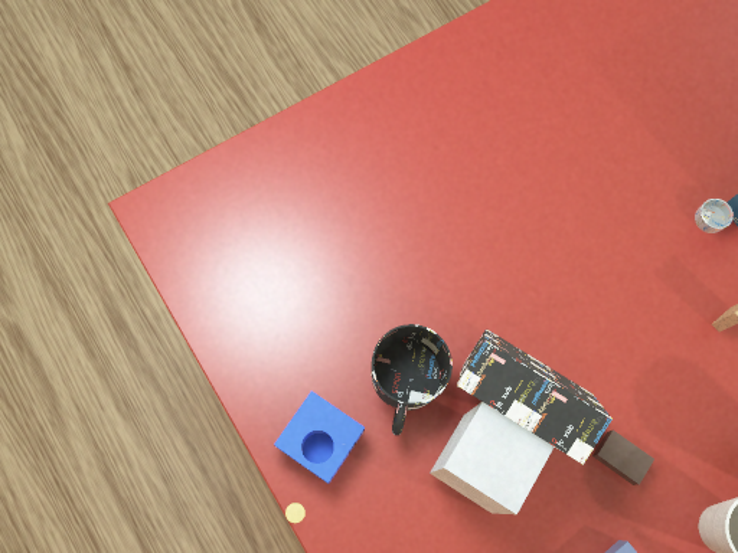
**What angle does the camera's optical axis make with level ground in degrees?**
73°

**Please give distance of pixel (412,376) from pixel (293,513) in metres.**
0.187 m

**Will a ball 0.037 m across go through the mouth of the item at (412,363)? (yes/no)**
Yes

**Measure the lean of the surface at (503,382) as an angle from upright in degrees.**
70°

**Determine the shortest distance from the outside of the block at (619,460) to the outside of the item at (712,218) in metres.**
0.261 m

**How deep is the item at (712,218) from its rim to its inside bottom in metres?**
0.014 m

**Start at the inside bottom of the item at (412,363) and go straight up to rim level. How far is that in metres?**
0.066 m

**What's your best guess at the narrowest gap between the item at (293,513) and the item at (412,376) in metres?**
0.119 m

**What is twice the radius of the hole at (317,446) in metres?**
0.033 m

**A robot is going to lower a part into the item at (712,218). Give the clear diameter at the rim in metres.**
0.034 m

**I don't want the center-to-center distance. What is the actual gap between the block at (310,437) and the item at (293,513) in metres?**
0.032 m

